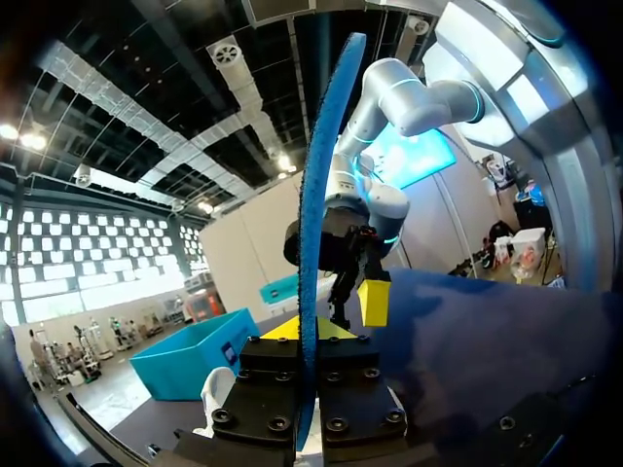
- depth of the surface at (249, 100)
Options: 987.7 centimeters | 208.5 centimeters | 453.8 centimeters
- 453.8 centimeters
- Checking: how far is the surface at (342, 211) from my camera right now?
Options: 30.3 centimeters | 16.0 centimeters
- 30.3 centimeters
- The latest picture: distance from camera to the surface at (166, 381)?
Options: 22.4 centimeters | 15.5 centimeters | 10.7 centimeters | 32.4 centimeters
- 32.4 centimeters
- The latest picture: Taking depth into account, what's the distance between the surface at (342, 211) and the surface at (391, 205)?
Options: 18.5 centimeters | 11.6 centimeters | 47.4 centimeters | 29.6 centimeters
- 11.6 centimeters
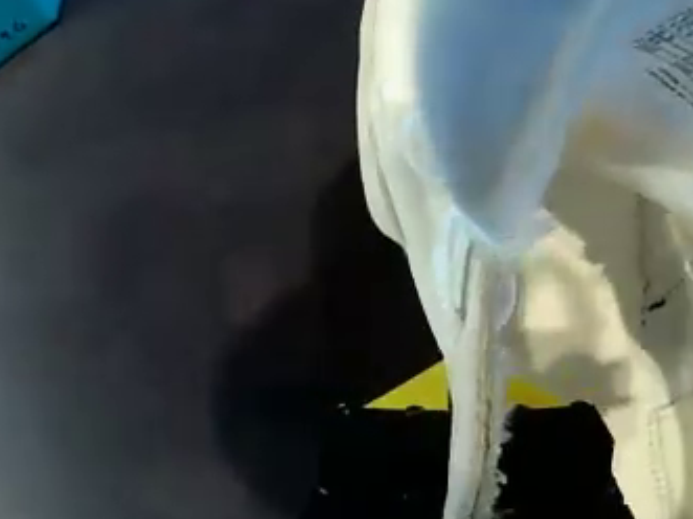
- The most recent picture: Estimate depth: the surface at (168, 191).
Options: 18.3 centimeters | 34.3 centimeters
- 18.3 centimeters
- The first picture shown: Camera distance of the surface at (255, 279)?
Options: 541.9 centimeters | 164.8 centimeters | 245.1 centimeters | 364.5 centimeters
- 245.1 centimeters
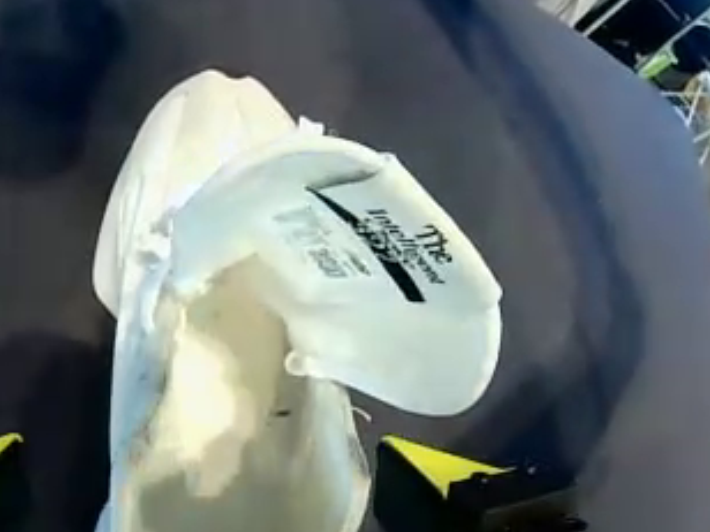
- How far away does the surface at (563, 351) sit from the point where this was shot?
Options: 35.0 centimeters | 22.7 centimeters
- 35.0 centimeters
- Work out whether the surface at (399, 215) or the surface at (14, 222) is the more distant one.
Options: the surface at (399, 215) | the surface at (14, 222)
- the surface at (14, 222)
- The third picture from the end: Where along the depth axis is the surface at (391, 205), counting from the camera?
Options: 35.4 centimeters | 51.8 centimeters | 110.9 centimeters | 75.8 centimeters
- 35.4 centimeters
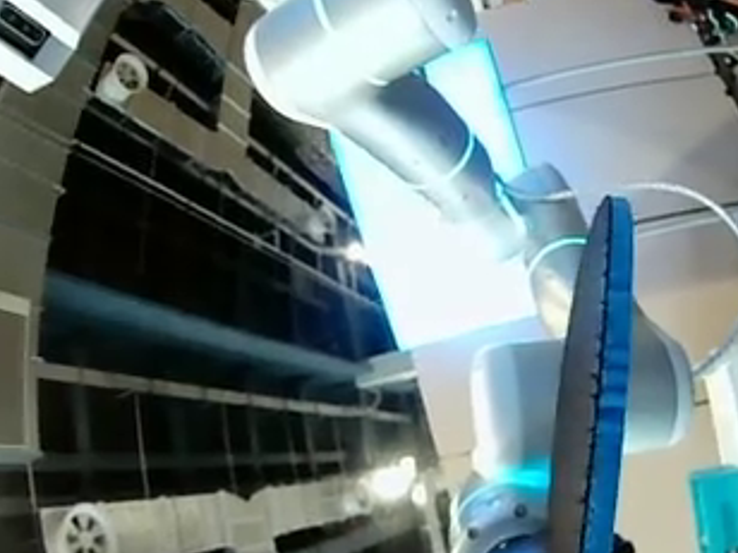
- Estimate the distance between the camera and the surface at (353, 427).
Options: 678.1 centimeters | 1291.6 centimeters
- 678.1 centimeters
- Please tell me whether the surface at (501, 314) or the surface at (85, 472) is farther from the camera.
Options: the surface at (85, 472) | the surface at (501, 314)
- the surface at (85, 472)
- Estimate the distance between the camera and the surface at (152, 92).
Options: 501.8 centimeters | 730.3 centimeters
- 501.8 centimeters
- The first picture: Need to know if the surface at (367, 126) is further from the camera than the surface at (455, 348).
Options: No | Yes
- Yes
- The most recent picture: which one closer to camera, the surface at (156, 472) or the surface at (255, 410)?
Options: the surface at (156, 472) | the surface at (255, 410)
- the surface at (156, 472)
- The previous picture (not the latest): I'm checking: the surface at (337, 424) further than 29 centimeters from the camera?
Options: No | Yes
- No
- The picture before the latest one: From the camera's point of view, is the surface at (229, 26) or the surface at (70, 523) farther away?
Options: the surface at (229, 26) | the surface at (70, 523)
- the surface at (229, 26)
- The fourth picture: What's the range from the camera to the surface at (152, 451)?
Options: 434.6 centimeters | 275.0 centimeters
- 434.6 centimeters
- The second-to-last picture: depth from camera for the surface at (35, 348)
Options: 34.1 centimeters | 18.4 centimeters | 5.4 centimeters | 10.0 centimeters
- 18.4 centimeters
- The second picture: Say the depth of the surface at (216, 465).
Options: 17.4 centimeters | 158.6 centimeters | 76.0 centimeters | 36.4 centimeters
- 17.4 centimeters
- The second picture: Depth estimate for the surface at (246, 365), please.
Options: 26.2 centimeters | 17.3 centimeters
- 17.3 centimeters
